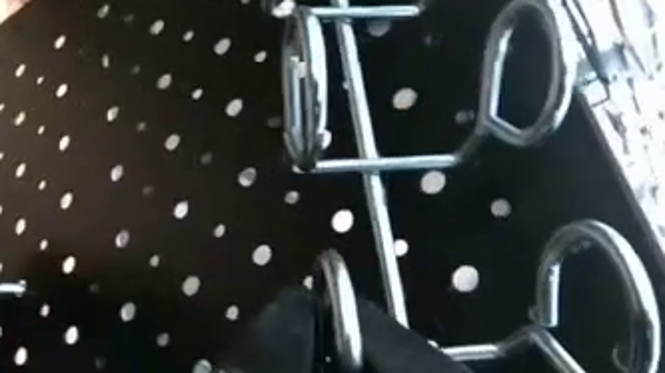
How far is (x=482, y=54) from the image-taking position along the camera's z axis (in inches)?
6.77

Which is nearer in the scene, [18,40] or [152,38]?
[152,38]

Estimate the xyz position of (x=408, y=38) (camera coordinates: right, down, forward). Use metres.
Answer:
(0.020, -0.041, 0.183)

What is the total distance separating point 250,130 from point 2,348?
0.402 feet

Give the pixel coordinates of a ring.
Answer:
(336, 328)

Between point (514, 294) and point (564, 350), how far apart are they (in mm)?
16

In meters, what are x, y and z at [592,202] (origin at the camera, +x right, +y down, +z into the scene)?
(0.057, 0.004, 0.149)

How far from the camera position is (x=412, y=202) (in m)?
0.168

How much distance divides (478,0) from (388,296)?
8.2 cm

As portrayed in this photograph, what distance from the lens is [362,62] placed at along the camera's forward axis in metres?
0.186

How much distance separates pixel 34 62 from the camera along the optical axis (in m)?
0.265

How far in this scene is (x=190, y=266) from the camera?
0.631 ft

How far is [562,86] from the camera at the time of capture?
0.151m

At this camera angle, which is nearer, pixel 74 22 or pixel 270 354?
pixel 270 354

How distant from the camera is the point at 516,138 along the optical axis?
15.9 cm

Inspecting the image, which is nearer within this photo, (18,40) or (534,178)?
(534,178)

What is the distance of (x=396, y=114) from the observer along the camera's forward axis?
178mm
